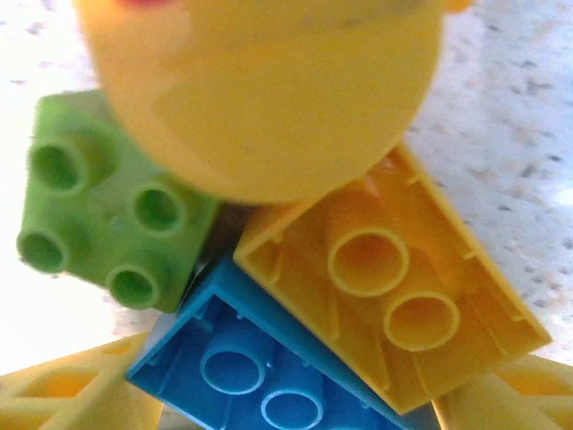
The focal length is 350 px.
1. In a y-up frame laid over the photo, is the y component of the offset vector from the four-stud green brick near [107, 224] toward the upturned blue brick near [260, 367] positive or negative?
negative
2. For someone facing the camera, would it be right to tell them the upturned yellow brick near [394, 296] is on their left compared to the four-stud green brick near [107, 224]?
yes
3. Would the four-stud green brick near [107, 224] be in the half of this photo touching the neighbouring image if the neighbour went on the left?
yes
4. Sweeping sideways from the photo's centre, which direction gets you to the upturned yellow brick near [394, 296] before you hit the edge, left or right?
right
